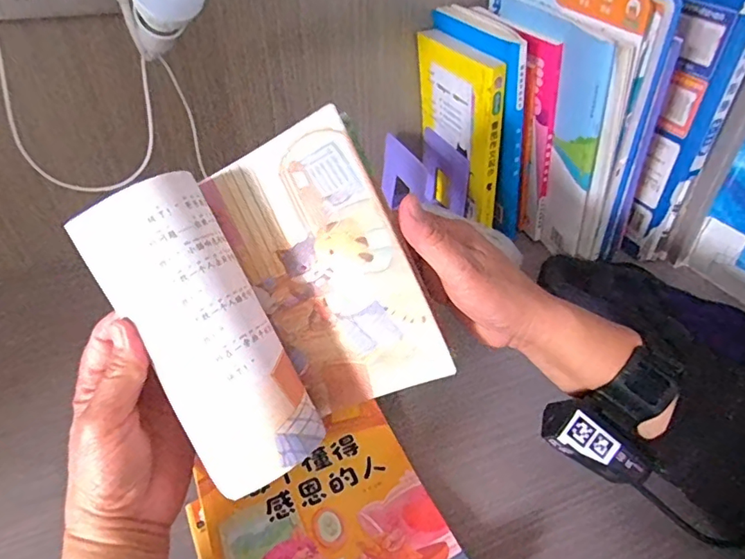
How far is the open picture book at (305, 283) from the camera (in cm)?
32.3
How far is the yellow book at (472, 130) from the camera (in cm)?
60.4
